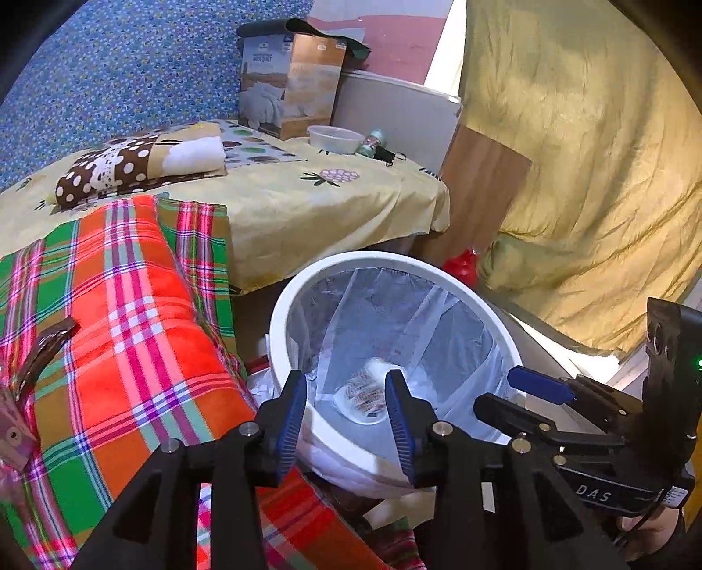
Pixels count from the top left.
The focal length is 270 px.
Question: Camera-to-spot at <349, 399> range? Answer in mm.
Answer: 315mm

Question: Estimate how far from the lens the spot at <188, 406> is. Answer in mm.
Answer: 134mm

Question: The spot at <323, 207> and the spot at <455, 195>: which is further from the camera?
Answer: The spot at <455, 195>

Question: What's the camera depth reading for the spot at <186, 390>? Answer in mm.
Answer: 140mm

